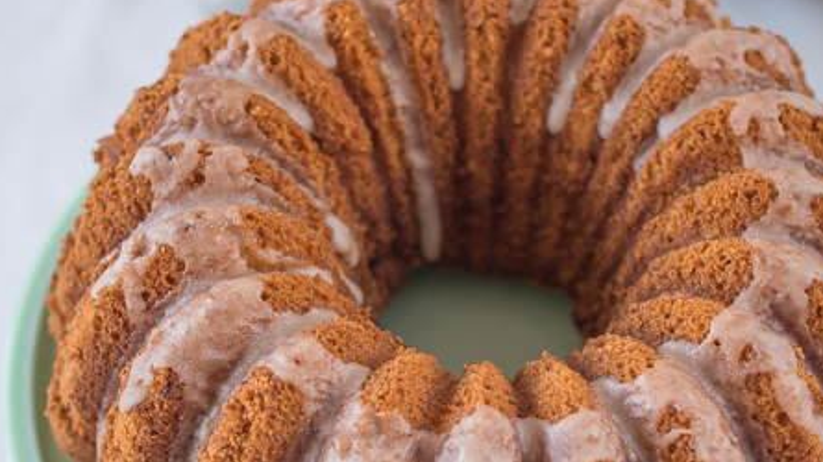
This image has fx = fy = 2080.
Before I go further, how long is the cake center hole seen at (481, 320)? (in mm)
62 mm
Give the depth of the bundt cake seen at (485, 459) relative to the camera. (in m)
0.533 m
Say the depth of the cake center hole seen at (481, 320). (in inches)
26.4 in
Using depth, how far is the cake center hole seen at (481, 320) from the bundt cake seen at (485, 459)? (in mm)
141 mm
